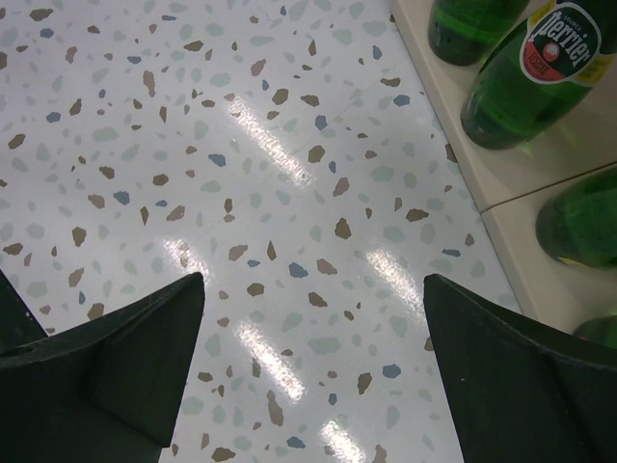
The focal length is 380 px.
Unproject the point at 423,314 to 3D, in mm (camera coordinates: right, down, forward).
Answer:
(96, 69, 337)

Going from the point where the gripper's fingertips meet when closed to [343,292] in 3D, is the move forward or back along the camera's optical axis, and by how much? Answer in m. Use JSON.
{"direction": "forward", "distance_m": 0.196}

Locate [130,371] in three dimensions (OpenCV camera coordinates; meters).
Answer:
(-0.046, 0.033, 0.092)

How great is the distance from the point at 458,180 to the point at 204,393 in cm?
30.3

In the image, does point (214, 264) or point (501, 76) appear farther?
point (214, 264)

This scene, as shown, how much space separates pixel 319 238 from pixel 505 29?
8.97 inches

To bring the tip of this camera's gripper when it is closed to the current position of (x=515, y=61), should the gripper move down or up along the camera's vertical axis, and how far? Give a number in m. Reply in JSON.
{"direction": "up", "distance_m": 0.129}

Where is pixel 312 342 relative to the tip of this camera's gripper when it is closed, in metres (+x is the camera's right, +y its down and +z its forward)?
(-0.002, 0.077, 0.191)

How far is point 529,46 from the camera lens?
0.738 ft

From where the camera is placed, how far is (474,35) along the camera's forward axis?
30.2 cm

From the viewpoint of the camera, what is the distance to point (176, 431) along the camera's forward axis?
33.7 centimetres

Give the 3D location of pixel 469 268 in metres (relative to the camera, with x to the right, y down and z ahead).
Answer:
(0.138, 0.028, 0.340)

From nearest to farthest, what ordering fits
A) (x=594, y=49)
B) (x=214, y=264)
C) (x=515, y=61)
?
(x=594, y=49), (x=515, y=61), (x=214, y=264)

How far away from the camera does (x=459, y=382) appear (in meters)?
0.112

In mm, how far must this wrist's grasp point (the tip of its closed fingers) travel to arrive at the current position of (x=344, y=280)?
200

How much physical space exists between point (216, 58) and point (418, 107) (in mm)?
213

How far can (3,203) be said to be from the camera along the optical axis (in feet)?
1.257

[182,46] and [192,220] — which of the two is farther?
[182,46]

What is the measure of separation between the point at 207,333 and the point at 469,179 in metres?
0.275

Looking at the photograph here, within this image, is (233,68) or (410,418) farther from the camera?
(233,68)

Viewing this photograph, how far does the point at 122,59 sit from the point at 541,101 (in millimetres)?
397

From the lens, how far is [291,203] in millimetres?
361

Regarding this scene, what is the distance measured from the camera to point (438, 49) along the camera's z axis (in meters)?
0.337

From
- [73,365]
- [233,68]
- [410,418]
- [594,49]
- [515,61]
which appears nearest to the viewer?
[73,365]

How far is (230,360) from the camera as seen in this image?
34.3 cm

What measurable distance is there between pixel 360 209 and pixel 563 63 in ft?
0.618

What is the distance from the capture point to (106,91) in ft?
1.292
